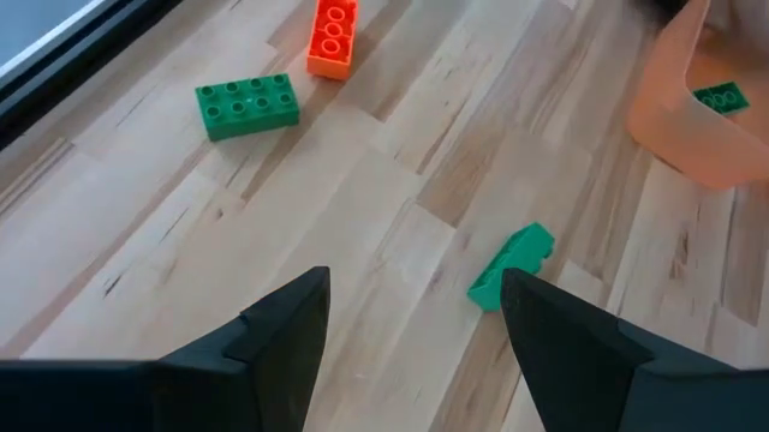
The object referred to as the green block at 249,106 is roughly 0.063 meters long.
